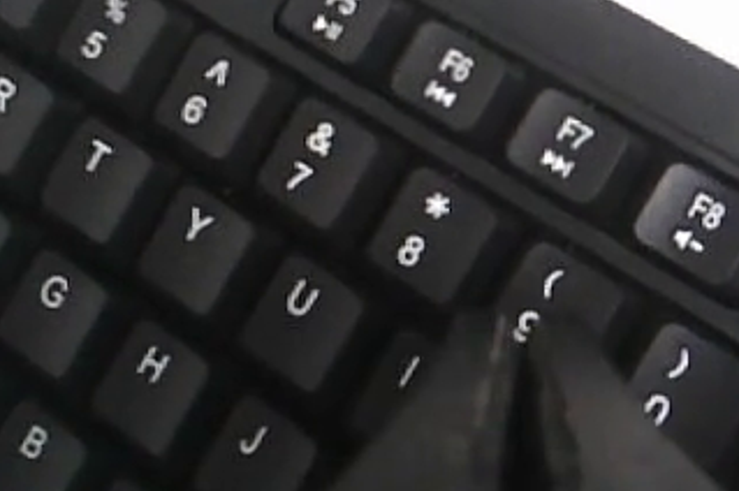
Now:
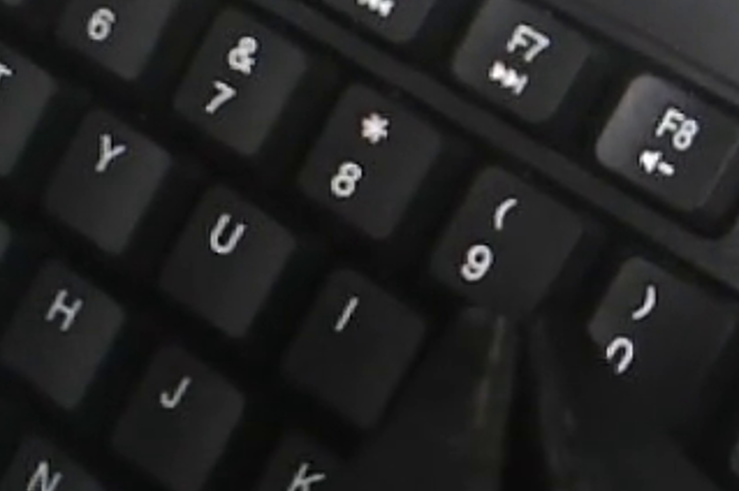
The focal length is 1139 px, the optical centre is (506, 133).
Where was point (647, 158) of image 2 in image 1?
[680, 237]
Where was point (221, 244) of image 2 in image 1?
[297, 307]
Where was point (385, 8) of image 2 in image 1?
[448, 100]
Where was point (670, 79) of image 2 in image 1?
[701, 168]
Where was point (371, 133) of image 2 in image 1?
[434, 209]
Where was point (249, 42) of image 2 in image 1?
[326, 127]
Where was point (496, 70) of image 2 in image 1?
[547, 157]
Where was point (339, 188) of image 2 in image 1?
[405, 258]
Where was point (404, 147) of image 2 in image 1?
[463, 222]
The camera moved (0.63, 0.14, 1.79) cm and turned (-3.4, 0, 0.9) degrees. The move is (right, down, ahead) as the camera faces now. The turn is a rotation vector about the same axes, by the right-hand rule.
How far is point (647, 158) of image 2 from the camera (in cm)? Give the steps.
In image 1: (680, 237)
Lens distortion: small
Without the rotation = (680, 237) rotated by (3.4, 0, -0.9) degrees = (680, 166)
Disparity in x = 680 - 647 = 33 px
Pixels from centre = 680 - 506 = 174 px
Depth = (focal length * move right - pixels from centre * move ahead) / disparity = (1139 * 0.63 - 174 * 1.79) / 33 = (717.57 - 311.46) / 33 = 406.11 / 33 = 12.3 cm
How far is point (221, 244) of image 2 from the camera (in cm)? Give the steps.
In image 1: (297, 307)
Lens distortion: small
Without the rotation = (297, 307) rotated by (3.4, 0, -0.9) degrees = (301, 242)
Disparity in x = 301 - 221 = 80 px
Pixels from centre = 301 - 506 = -205 px
Depth = (focal length * move right - pixels from centre * move ahead) / disparity = (1139 * 0.63 - (-205) * 1.79) / 80 = (717.57 - (-366.95)) / 80 = 1084.52 / 80 = 13.6 cm
